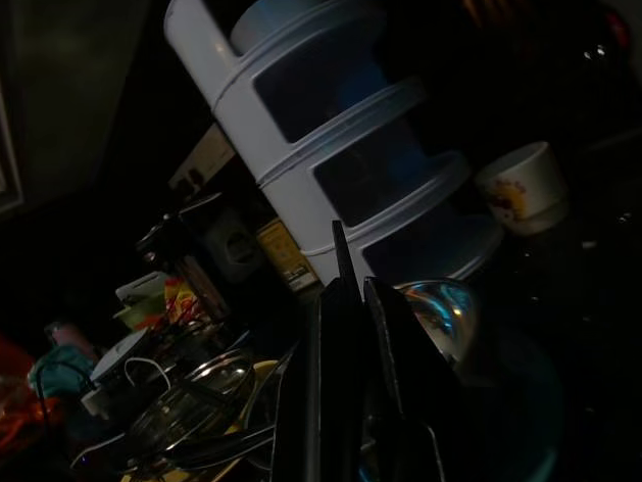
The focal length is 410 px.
which is deeper the surface at x=435, y=301 or the surface at x=348, y=207
A: the surface at x=348, y=207
B: the surface at x=435, y=301
A: the surface at x=348, y=207
which is deeper the surface at x=202, y=88 or the surface at x=447, y=194
A: the surface at x=202, y=88
B: the surface at x=447, y=194
A: the surface at x=202, y=88
which is deeper the surface at x=260, y=86 or the surface at x=214, y=142
A: the surface at x=214, y=142
B: the surface at x=260, y=86
A: the surface at x=214, y=142
Estimate how far from the lens the surface at x=476, y=238 is.
A: 48.3 cm
B: 71.7 cm
C: 32.5 cm
A: 48.3 cm
How much distance lies between the surface at x=260, y=86 and the surface at x=435, y=301, point to point?
A: 17.0 cm
B: 9.9 cm
C: 5.8 cm
D: 29.2 cm
D: 29.2 cm
